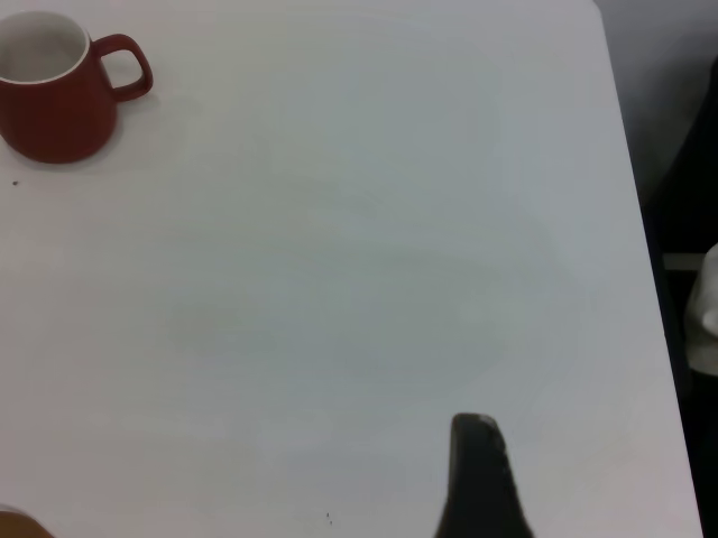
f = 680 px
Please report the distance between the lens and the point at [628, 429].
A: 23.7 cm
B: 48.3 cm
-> B
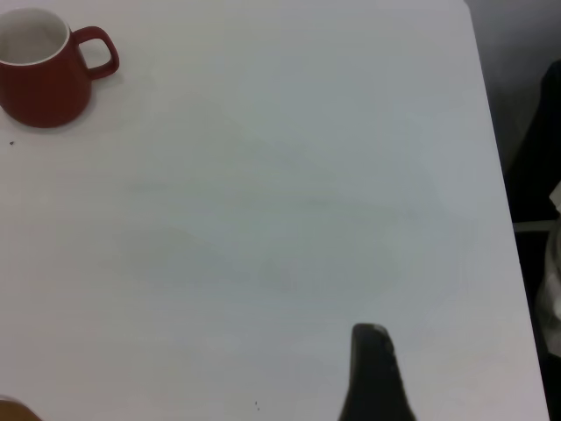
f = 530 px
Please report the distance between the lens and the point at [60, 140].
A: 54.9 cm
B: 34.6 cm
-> A
